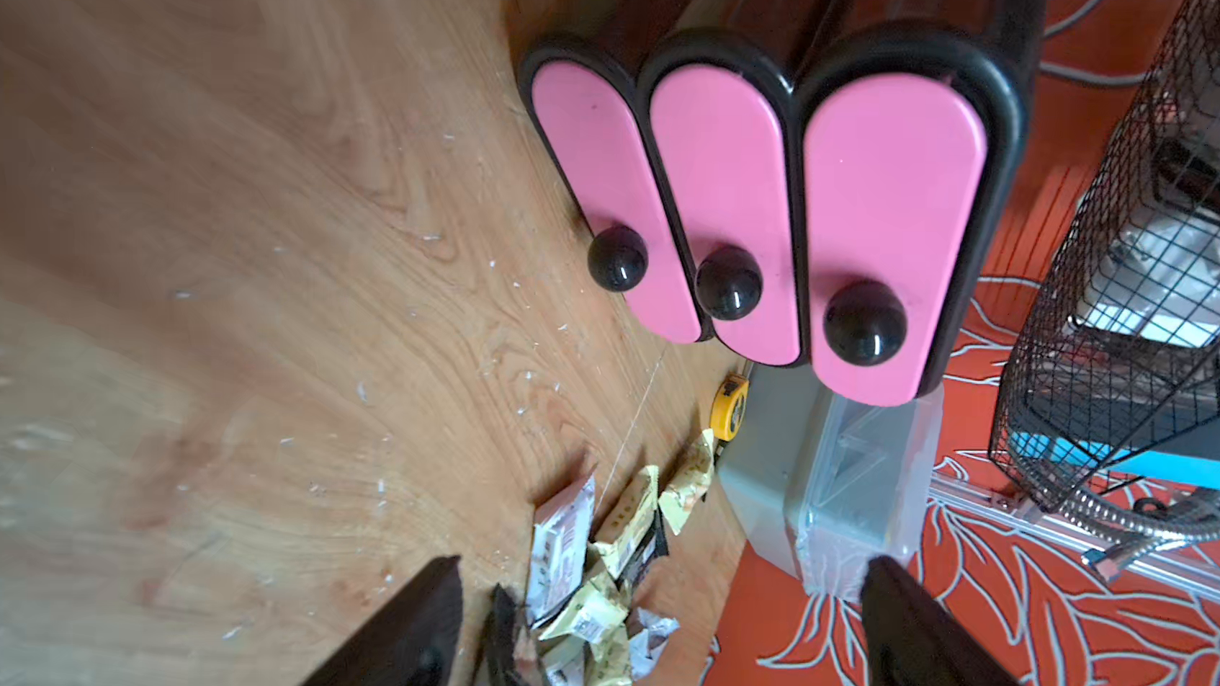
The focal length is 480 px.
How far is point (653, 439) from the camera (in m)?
0.41
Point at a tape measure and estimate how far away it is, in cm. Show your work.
Pixel: (728, 406)
Endpoints: (722, 440), (734, 374)
Size in the image = √((734 − 722)² + (440 − 374)²) = 67 px
Actual size ≈ 7.0 cm
Depth = focal length × actual size ÷ size in the image = 480 × 7.0 ÷ 67 = 50.1 cm
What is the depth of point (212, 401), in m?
0.14
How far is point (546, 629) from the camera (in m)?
0.29
